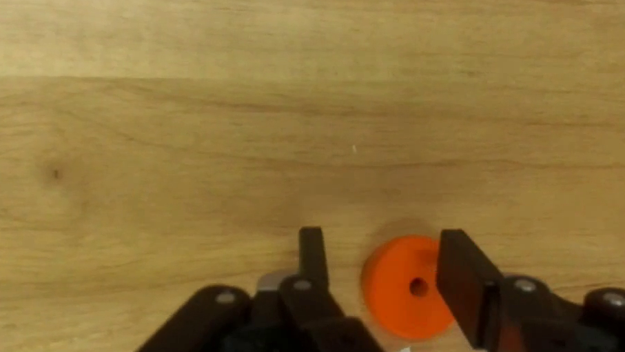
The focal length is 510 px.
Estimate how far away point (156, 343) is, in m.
0.102
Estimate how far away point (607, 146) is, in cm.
20.7
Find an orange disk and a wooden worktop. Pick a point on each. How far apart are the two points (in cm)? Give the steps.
Orange disk: at (402, 297), depth ≈ 17.8 cm
Wooden worktop: at (191, 179), depth ≈ 17.6 cm
Offset in the image plane ≈ 8.4 cm
Depth offset = 17.8 − 17.6 = 0.2 cm
Total distance = √(offset in the image plane² + depth offset²) = √(8.4² + 0.2²) = 8.4 cm
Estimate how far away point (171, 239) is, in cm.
17.4
